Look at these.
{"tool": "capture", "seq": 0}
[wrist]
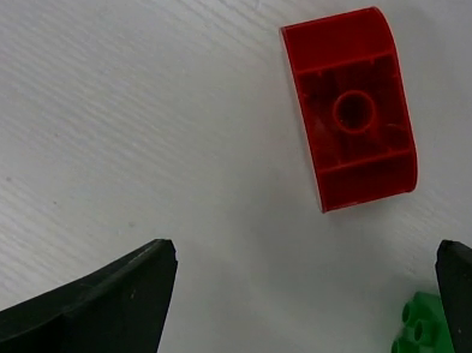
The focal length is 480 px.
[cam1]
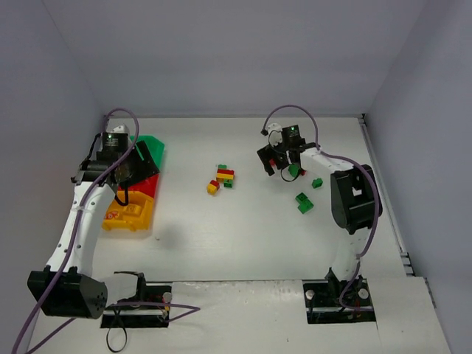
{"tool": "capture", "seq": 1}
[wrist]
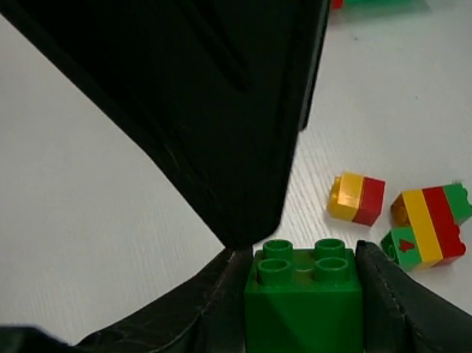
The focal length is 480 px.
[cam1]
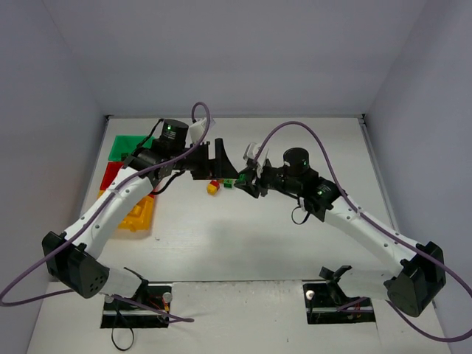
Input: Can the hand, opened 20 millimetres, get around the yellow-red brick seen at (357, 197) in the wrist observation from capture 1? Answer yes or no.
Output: No
